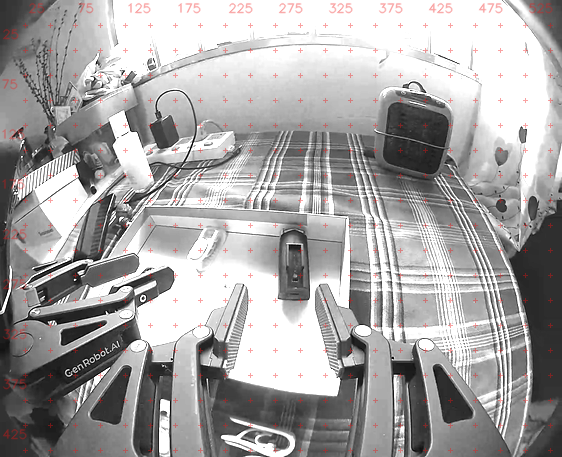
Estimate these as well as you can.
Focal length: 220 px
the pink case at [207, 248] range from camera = 0.200m
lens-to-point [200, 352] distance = 0.069m
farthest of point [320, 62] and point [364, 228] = point [320, 62]
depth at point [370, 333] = 0.075m
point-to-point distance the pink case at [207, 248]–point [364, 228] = 0.165m
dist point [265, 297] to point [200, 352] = 0.115m
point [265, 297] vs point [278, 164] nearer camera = point [265, 297]
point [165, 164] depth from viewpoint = 0.365m
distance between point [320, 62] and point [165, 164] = 0.398m
